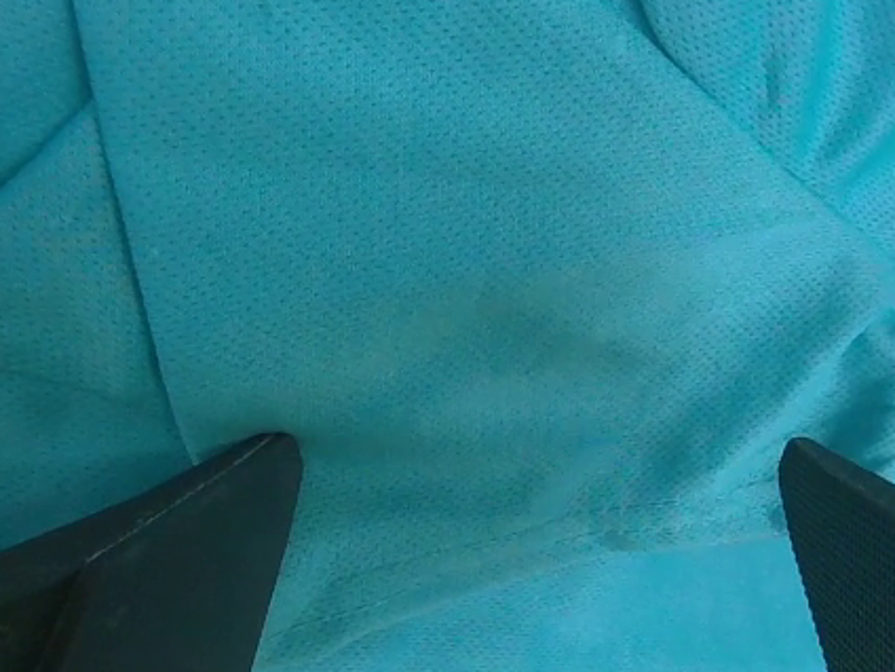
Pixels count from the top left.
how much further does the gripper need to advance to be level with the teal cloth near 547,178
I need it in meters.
Close to 0.030m.

